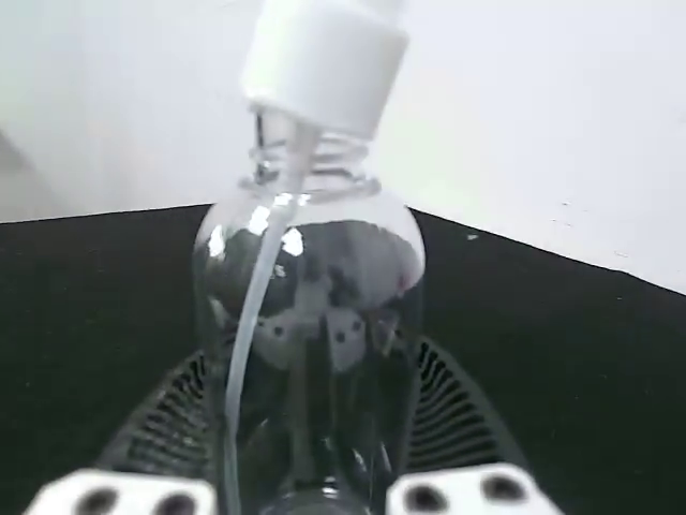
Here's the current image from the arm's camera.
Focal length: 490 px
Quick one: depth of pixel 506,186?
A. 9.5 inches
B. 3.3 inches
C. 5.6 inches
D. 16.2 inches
D.
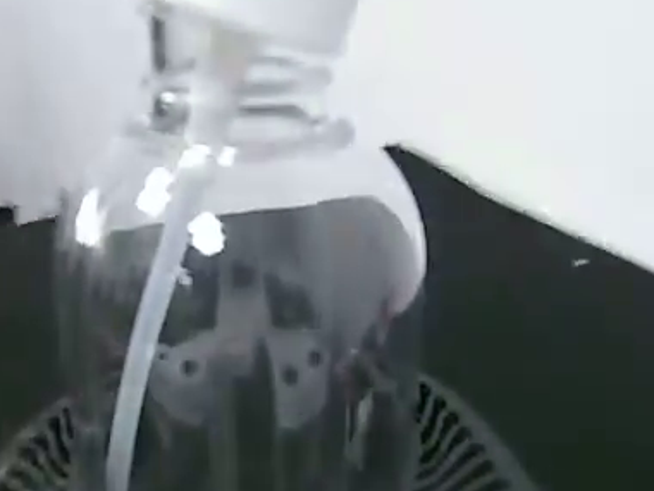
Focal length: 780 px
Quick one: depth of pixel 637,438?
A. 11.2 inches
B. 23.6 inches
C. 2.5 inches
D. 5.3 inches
A.
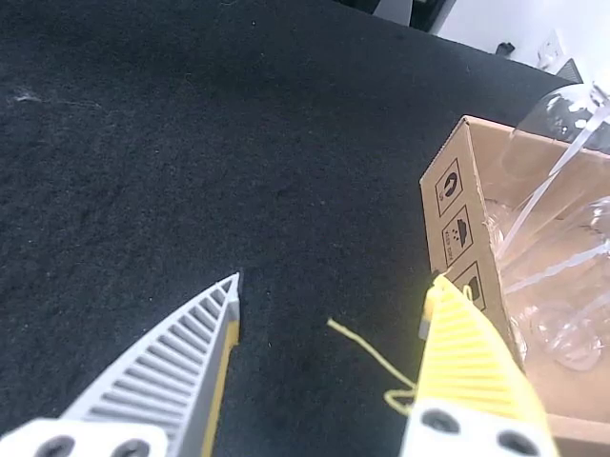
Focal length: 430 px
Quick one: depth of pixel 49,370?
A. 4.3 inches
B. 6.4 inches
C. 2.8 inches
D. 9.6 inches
B.
